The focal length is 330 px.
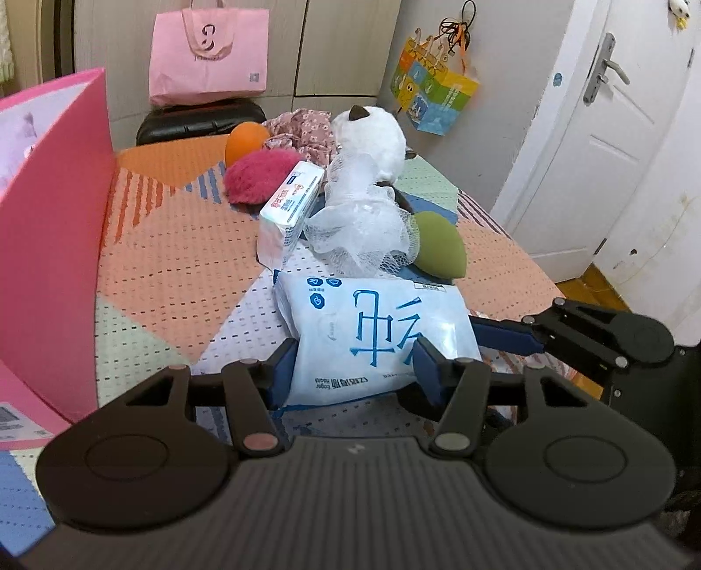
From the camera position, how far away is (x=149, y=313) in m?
0.164

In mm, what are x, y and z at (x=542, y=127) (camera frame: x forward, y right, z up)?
(628, 447, 339)

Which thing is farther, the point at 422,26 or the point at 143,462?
the point at 422,26

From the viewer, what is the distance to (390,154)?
272 mm

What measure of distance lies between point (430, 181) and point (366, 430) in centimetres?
27.7

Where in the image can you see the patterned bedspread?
[166,245]

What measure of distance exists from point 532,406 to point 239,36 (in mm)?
912

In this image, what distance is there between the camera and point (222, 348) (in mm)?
161

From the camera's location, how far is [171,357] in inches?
5.88

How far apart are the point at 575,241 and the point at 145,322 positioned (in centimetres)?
140.6

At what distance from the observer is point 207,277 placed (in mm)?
192

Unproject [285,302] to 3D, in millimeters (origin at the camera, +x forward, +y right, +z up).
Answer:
(160, -35, -16)

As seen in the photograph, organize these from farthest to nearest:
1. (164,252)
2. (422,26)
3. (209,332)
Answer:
(422,26)
(164,252)
(209,332)

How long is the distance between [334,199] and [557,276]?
1423 millimetres

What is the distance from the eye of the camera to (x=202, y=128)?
0.676 meters

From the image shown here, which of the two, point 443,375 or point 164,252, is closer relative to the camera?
point 443,375

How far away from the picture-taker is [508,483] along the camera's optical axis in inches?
1.77

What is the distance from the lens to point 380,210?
0.209 meters
